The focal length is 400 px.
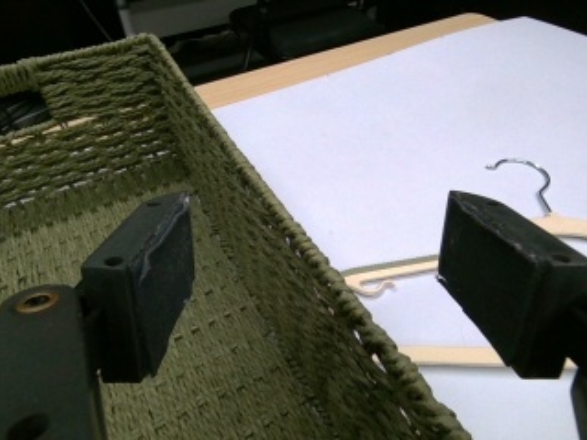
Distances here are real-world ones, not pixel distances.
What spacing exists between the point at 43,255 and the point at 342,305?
0.869ft

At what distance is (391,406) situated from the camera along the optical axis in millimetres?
135

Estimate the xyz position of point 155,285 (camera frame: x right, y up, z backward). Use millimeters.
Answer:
(-28, -13, -81)

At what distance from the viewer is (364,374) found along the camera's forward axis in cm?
14.6

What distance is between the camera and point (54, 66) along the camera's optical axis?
0.947 ft

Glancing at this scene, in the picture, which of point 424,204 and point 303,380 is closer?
point 303,380

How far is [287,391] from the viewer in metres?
0.230

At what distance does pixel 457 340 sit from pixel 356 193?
151 mm

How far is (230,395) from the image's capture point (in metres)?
0.228

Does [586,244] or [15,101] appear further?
[15,101]

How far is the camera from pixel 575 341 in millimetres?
73

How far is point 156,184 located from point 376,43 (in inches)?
17.52

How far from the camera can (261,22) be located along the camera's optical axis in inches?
44.00

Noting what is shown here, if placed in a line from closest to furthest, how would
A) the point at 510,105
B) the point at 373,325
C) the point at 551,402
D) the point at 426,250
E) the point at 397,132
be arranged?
the point at 373,325
the point at 551,402
the point at 426,250
the point at 397,132
the point at 510,105

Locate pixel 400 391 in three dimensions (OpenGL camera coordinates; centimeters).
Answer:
(3.3, -5.4, -12.4)

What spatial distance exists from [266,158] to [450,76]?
11.44 inches

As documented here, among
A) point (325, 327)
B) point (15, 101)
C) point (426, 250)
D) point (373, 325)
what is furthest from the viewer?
point (15, 101)

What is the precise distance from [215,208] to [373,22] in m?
1.055

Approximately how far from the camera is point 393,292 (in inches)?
11.16

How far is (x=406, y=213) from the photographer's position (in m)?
0.339

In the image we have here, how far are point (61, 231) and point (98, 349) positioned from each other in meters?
0.293

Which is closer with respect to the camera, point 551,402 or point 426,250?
point 551,402

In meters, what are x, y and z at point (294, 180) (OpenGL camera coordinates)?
(0.001, 0.037, -0.370)
